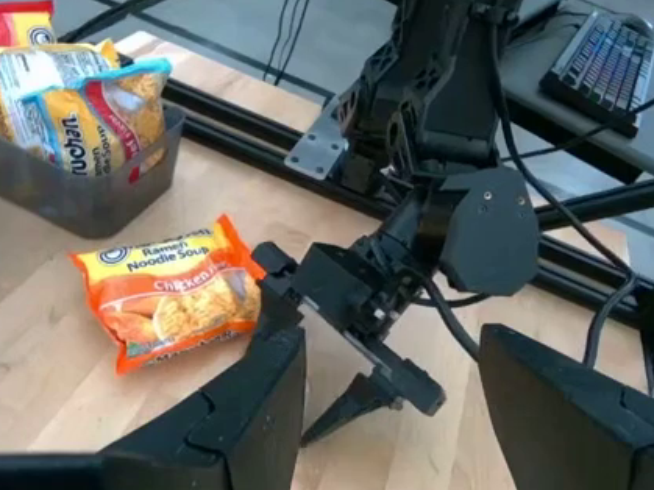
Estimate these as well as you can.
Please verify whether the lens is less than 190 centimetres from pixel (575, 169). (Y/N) Y
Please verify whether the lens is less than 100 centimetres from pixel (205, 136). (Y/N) Y
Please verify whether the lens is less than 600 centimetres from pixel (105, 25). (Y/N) Y
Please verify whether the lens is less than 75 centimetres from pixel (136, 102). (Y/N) Y
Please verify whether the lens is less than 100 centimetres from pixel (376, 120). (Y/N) Y
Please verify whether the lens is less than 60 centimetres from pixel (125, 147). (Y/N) Y
